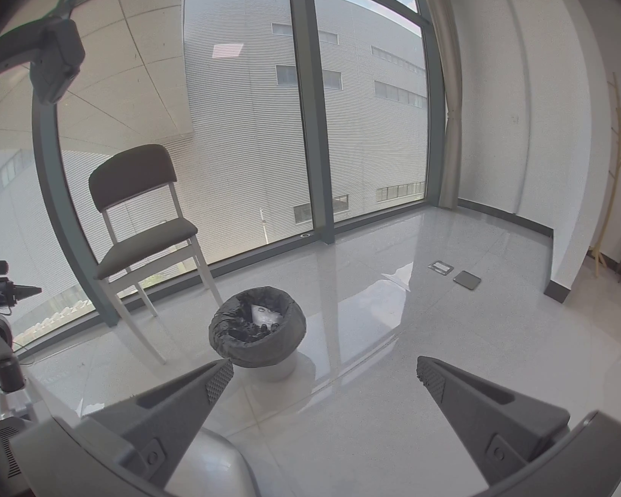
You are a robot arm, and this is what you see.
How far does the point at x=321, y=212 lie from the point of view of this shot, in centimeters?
~129.1 cm.
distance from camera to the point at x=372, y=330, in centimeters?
~67.8 cm.
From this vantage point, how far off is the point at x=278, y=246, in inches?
~50.5 in.
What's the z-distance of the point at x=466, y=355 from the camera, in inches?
~19.5 in.
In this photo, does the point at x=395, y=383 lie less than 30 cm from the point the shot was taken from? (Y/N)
N.
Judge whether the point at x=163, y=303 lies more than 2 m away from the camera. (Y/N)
N.
